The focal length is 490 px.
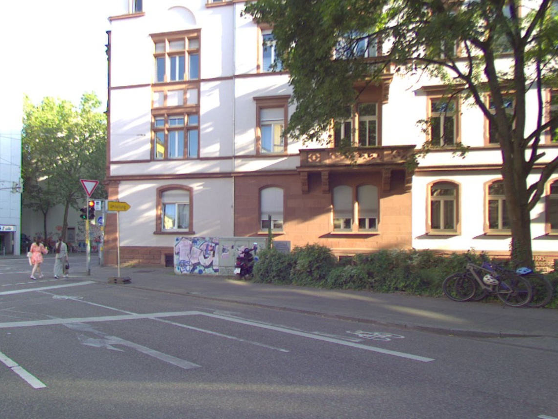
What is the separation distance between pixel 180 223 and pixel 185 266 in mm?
5767

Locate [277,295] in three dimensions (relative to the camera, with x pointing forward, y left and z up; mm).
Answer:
(14298, 69, -2426)

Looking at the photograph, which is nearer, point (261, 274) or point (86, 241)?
point (261, 274)

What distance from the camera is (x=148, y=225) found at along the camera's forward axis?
2555cm

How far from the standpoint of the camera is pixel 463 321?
10.1 metres

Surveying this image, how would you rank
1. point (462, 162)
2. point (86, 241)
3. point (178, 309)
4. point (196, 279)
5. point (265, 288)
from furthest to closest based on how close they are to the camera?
point (86, 241) → point (462, 162) → point (196, 279) → point (265, 288) → point (178, 309)

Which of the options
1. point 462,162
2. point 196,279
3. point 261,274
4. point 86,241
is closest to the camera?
point 261,274

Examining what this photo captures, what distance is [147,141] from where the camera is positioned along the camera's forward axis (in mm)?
25876

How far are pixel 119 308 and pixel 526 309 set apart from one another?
9019mm

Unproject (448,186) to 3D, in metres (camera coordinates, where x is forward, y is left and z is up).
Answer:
(24.14, -7.68, 1.01)

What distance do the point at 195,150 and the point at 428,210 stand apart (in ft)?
48.0

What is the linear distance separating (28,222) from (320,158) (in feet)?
180

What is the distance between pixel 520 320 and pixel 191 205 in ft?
58.4

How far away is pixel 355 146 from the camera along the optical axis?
20.8 metres

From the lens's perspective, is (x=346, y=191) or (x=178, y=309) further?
(x=346, y=191)

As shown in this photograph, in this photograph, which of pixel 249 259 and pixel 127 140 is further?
pixel 127 140

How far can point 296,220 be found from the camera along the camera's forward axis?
24.4 metres

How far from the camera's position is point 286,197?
24.6m

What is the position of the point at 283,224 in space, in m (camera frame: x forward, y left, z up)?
(30.01, -0.23, -0.88)

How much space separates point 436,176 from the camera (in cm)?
2401

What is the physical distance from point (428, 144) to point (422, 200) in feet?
15.1

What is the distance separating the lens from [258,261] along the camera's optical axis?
20032mm

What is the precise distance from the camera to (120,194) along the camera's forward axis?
25.8m
